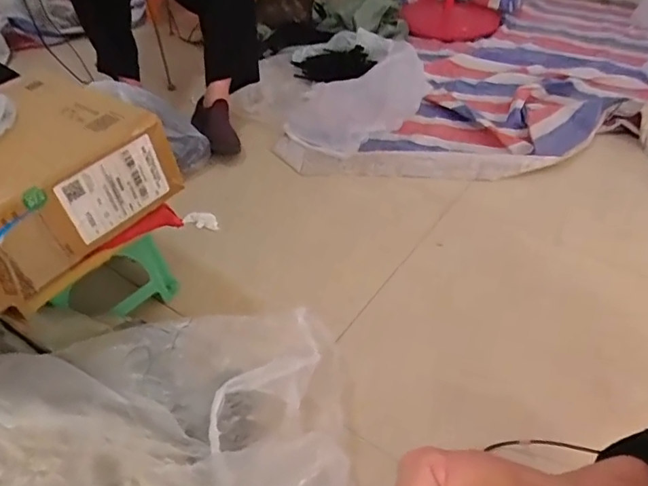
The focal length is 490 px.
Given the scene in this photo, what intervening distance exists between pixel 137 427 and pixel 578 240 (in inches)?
36.74

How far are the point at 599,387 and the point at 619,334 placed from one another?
16.2 centimetres

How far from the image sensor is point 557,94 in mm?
1509

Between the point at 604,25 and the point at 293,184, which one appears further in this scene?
the point at 604,25

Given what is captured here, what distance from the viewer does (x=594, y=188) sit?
1.200m

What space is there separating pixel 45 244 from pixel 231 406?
13.75 inches

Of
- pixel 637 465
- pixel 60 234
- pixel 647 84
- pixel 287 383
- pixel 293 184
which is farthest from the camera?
pixel 647 84

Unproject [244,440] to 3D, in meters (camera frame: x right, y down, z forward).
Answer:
(-0.119, 0.295, 0.736)

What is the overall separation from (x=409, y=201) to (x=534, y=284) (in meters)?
0.333

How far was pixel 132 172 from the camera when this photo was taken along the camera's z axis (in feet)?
2.396

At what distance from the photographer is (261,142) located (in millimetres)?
1356

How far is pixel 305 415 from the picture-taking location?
0.793m

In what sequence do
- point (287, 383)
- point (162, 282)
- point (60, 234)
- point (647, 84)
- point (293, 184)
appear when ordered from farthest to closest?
1. point (647, 84)
2. point (293, 184)
3. point (162, 282)
4. point (287, 383)
5. point (60, 234)

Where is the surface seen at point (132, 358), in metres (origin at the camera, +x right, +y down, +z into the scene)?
(-0.284, 0.171, 0.735)

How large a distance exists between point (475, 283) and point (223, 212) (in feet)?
1.942

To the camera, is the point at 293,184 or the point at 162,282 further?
the point at 293,184

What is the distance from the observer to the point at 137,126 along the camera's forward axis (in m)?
0.723

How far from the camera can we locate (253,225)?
1.160m

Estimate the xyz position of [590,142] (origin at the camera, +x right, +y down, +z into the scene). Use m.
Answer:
(0.694, -0.261, 1.285)

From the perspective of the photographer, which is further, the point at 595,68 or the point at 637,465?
the point at 595,68

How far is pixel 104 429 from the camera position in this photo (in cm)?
62.0

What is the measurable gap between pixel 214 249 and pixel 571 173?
2.929 feet

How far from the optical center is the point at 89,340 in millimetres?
751
